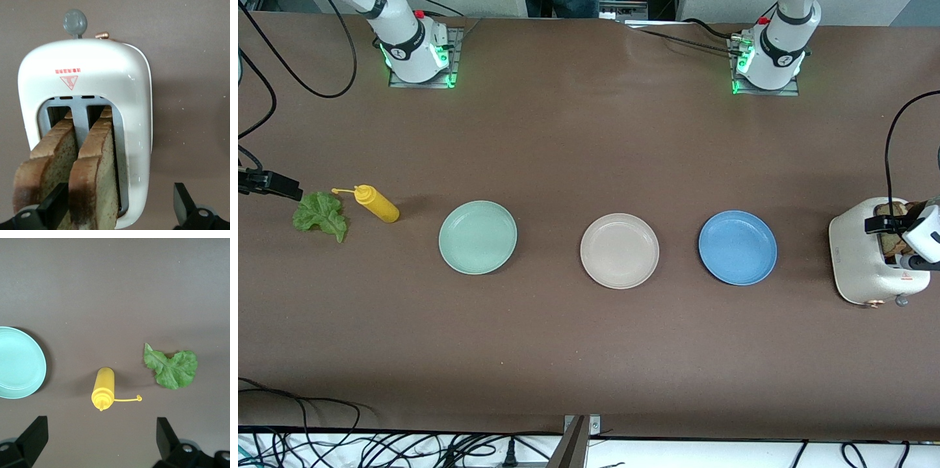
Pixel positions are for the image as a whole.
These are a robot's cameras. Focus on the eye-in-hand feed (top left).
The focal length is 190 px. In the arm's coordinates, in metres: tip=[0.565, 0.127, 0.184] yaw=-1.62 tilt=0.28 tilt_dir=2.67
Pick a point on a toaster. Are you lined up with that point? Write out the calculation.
Toaster: pixel (99, 62)
Going straight down, the gripper lands at: (126, 166)
Gap right in the picture ≈ -0.022 m
Gap up in the picture ≈ 0.105 m
Picture right, in the arm's axes = (cos(yaw), sin(yaw)) = (cos(-1.62), sin(-1.62)) = (-0.049, -0.999)
Picture up, in the arm's axes = (-sin(yaw), cos(yaw)) = (0.999, -0.049)
Move = gap right × picture right + gap up × picture up = -0.022 × (-0.049, -0.999) + 0.105 × (0.999, -0.049) = (0.106, 0.017) m
Target = tip + move = (0.565, 0.127) + (0.106, 0.017) = (0.671, 0.144) m
Length of the move = √(0.106² + 0.017²) = 0.107 m
Lined up (within 0.02 m)? 0.107 ≥ 0.02, so no
